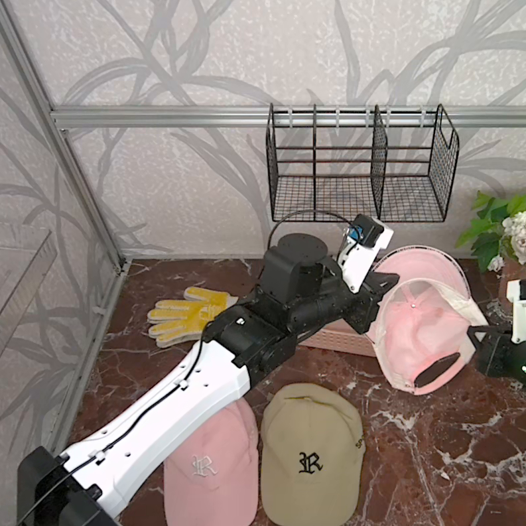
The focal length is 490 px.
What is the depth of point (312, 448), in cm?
83.8
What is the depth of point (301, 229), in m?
1.22
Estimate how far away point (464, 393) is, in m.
0.99
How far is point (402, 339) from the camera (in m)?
0.86
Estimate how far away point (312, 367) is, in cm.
103.1
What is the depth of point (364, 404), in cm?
97.8
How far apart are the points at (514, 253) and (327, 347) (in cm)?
41.6
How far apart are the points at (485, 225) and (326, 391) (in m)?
0.43
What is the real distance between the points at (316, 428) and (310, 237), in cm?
40.8
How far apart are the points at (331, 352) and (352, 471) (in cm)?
26.2
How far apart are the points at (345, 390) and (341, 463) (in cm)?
17.2
